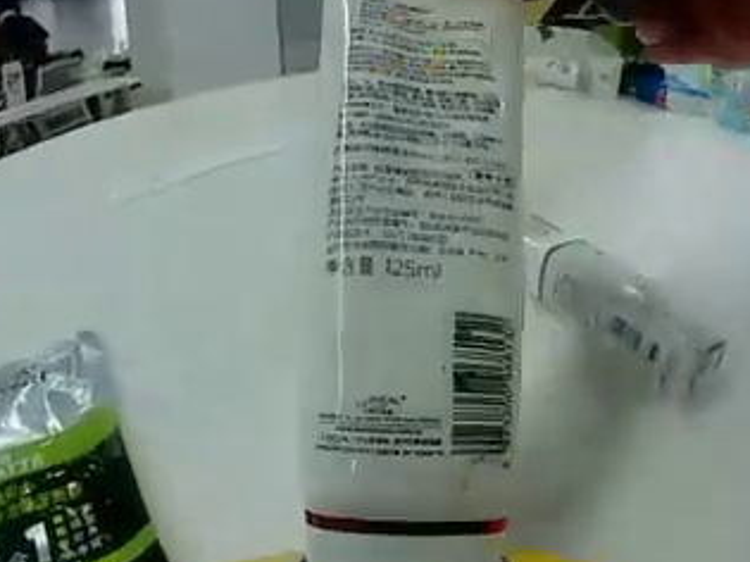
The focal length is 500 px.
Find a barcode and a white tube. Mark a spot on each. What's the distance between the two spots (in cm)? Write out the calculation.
Barcode: at (482, 339), depth ≈ 10.1 cm
White tube: at (413, 279), depth ≈ 10.1 cm
Difference in the image plane ≈ 1.8 cm
Depth difference = 10.1 - 10.1 = 0.0 cm
Straight-line distance = √(difference in the image plane² + depth difference²) = √(1.8² + 0.0²) = 1.8 cm
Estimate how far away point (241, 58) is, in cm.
239.3
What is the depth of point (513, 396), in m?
0.101
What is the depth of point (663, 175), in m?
0.409
